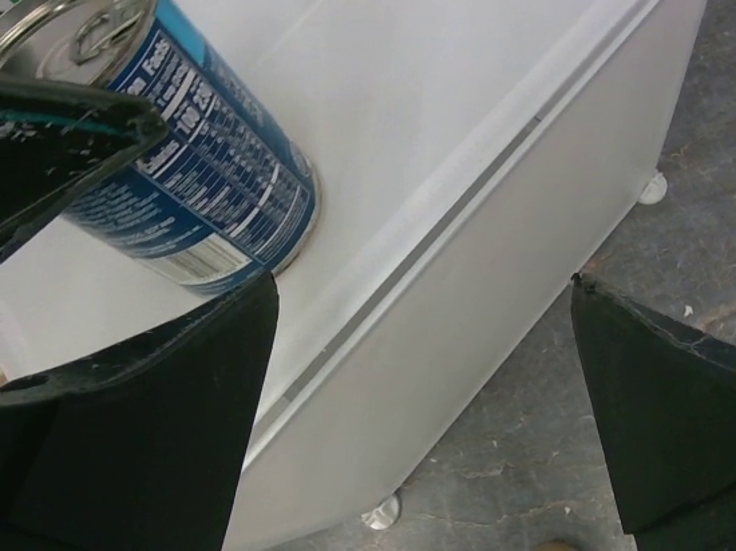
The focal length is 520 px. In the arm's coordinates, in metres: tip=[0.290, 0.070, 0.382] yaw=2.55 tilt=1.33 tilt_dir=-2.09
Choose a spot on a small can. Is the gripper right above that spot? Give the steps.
Small can: pixel (216, 209)
Going straight down, the gripper lands at: (532, 414)
Offset right in the picture ~ -0.078 m
Offset up in the picture ~ 0.038 m
Picture right, in the arm's axes = (cos(yaw), sin(yaw)) = (cos(2.55), sin(2.55)) = (-0.830, 0.558)
Picture up, in the arm's axes = (-sin(yaw), cos(yaw)) = (-0.558, -0.830)
Move = offset right * picture right + offset up * picture up = -0.078 * (-0.830, 0.558) + 0.038 * (-0.558, -0.830) = (0.044, -0.075) m
Target = tip + move = (0.290, 0.070) + (0.044, -0.075) = (0.334, -0.005) m
Distance to move = sqrt(0.044**2 + (-0.075)**2) = 0.087 m
Lined up (within 0.02 m)? 0.087 >= 0.02, so no
